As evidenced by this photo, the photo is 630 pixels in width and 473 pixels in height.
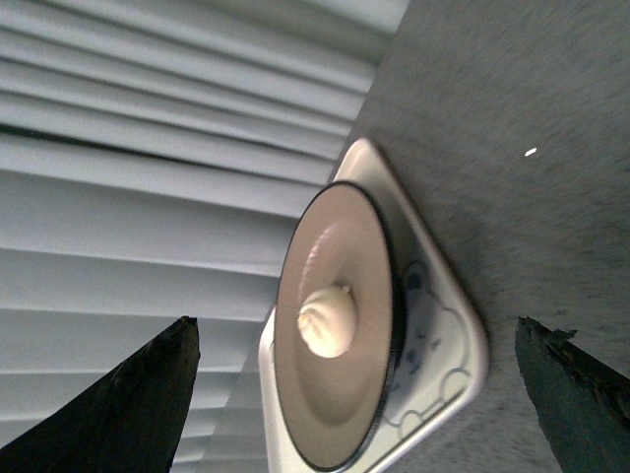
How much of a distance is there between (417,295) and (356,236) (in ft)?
0.222

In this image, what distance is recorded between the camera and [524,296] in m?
0.204

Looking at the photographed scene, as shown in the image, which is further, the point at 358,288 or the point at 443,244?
the point at 358,288

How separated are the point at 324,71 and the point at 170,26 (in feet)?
0.486

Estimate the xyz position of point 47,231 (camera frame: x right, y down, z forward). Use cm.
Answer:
(-31.1, -1.2, 45.1)

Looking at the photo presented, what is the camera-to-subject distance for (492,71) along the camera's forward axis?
0.815ft

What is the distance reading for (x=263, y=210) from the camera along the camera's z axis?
0.506m

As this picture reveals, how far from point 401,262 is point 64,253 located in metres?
0.451

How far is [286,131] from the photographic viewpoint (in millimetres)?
438

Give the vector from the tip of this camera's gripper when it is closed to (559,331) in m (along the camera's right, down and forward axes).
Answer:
(0.107, 0.020, 0.082)

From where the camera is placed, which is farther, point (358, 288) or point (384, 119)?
point (384, 119)

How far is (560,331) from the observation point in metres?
0.182

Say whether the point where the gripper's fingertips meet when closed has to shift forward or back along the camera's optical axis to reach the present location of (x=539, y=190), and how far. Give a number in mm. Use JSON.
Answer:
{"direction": "forward", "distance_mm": 103}

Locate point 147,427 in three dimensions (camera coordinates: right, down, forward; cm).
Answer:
(-3.3, 3.6, 7.6)

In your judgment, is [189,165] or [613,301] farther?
[189,165]

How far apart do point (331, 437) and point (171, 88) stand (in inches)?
13.54

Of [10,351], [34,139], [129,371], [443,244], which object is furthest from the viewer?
[10,351]

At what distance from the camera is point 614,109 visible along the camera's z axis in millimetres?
174

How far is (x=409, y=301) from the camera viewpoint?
0.290m

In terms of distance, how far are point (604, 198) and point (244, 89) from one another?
1.085 feet

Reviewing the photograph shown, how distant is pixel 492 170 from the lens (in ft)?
0.777

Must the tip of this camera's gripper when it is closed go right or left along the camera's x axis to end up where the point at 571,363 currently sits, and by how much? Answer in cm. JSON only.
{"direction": "right", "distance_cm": 4.5}

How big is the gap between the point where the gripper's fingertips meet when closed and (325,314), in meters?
0.208

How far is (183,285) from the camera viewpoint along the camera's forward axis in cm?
58.8

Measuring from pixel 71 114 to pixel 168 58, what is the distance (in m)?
0.111

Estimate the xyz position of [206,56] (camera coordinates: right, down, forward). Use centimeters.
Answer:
(-10.2, -17.3, 36.4)

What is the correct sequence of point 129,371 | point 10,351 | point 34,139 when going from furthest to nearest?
point 10,351, point 34,139, point 129,371
